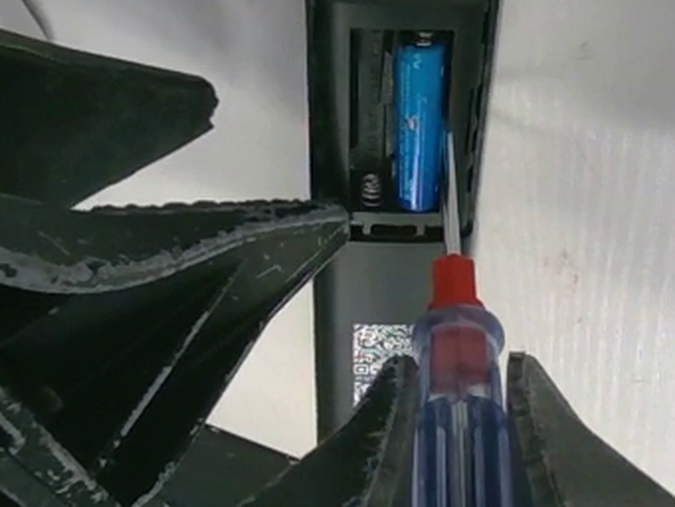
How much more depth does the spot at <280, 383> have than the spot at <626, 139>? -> about 12.8 cm
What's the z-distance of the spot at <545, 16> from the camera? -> about 17.3 cm
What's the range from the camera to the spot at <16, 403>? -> about 13.4 cm
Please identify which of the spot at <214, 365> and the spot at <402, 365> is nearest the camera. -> the spot at <402, 365>
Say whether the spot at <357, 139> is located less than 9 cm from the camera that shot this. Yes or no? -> no
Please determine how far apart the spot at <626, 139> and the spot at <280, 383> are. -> about 16.6 cm
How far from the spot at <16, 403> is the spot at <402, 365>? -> about 5.7 cm
